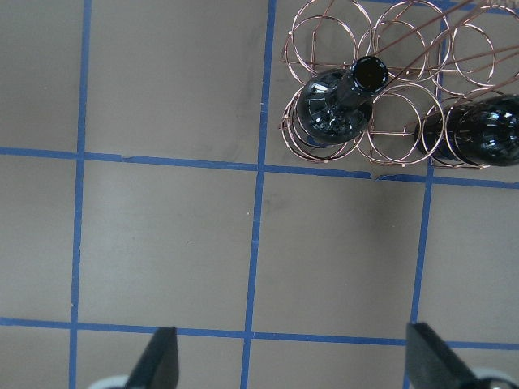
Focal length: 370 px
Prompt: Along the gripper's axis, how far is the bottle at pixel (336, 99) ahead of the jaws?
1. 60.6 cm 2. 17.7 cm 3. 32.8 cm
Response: 2.

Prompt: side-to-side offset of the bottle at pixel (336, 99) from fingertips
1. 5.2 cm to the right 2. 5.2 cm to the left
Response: 1.

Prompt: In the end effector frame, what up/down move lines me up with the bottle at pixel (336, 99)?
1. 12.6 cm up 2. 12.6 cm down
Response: 1.

